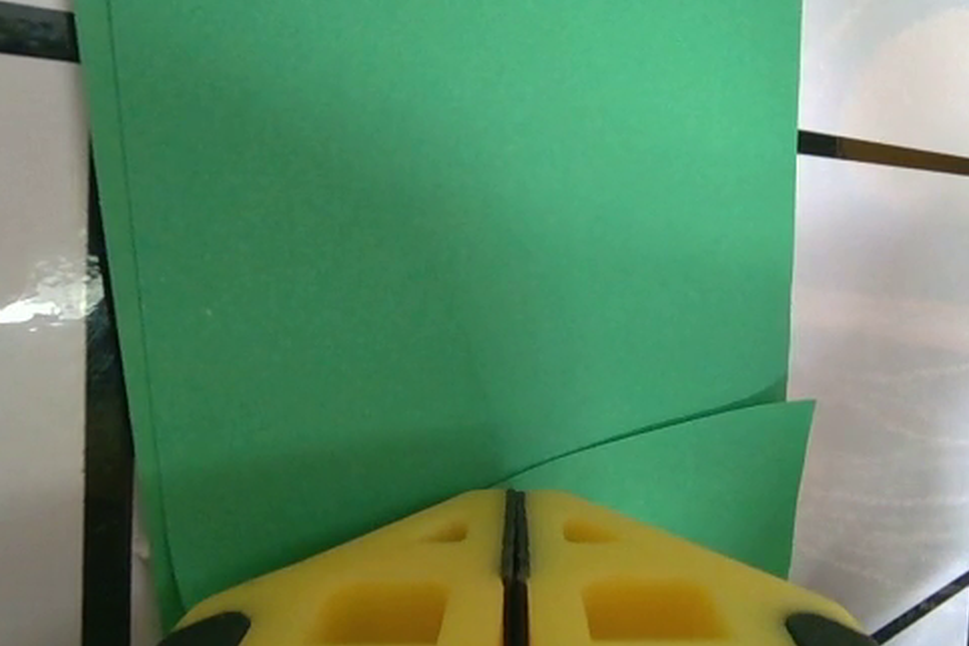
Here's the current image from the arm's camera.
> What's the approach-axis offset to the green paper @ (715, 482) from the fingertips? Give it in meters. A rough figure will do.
0.02m
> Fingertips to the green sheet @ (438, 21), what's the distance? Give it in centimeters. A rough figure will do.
6cm
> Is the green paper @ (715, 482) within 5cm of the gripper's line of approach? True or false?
true
